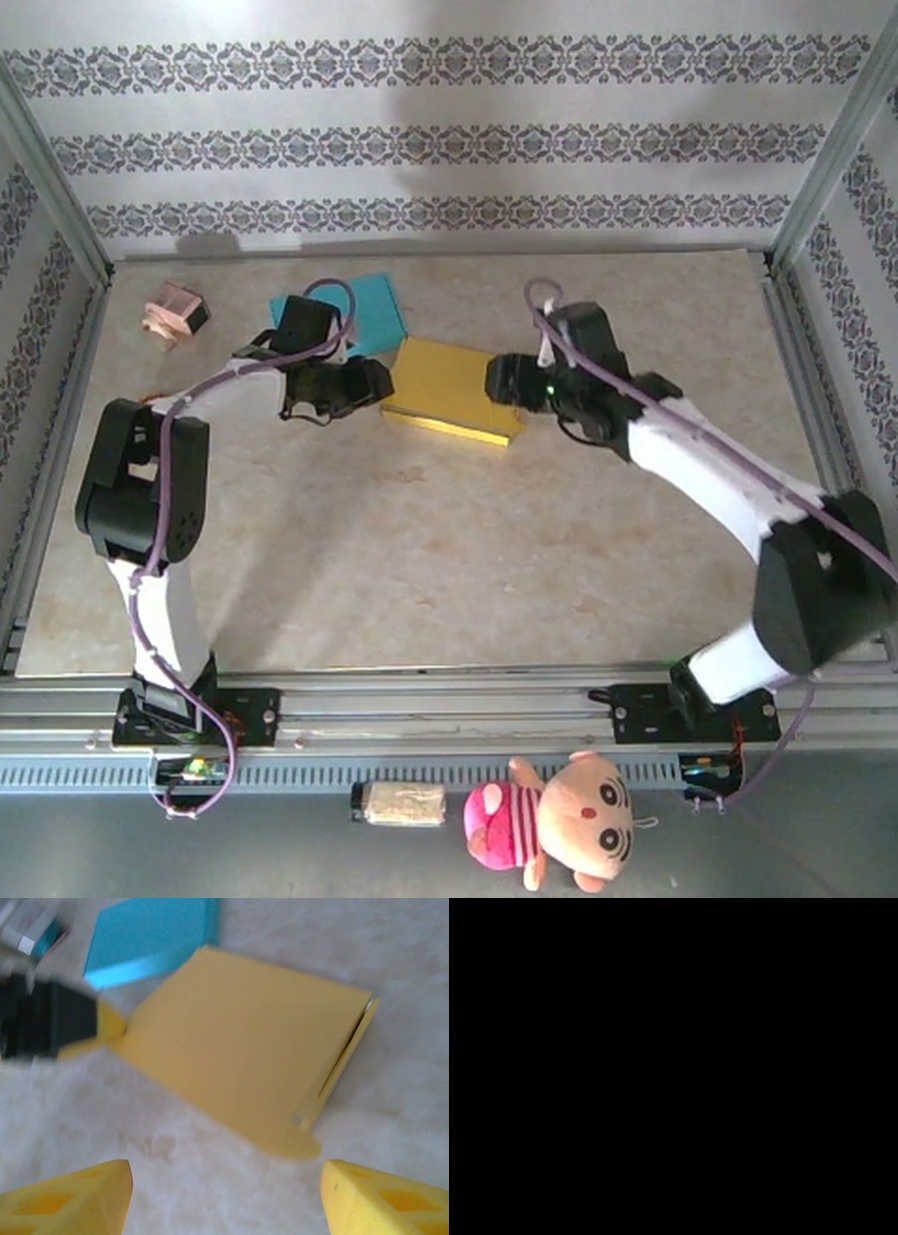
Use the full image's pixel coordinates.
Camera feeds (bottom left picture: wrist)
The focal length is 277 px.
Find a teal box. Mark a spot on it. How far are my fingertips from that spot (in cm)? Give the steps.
Where the fingertips would meet: at (226, 1173), depth ~ 9.3 cm
Teal box: at (151, 934), depth ~ 36.6 cm
Ahead = object depth - fingertip depth = 36.6 - 9.3 = 27.3 cm
Right of the fingertips ~ -9.9 cm
Down from the fingertips ~ -21.6 cm
Distance = sqrt(ahead**2 + right**2 + down**2) = sqrt(27.3**2 + (-9.9)**2 + (-21.6)**2) = 36.2 cm
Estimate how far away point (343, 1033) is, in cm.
20.9
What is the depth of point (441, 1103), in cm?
21.2
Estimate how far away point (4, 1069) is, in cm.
43.0
